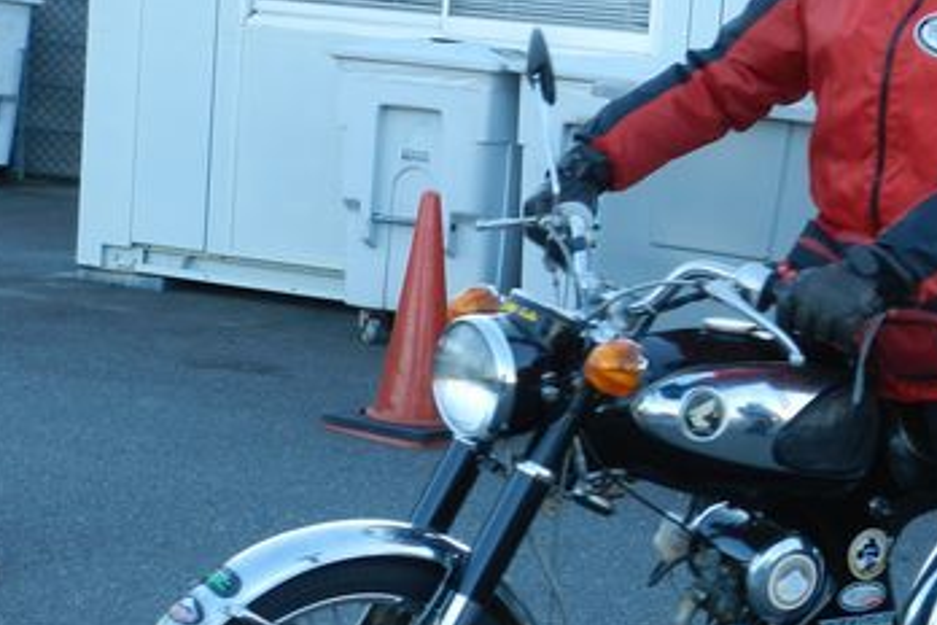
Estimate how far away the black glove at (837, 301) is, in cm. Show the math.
Opposite edges: (775, 303), (885, 303)
Real size: about 13.6 cm
Apparent size = 885 - 775 = 110 px
Focal length: about 2490 px
Depth = focal length * real size / apparent size = 2490 * 13.6 / 110 = 307.9 cm
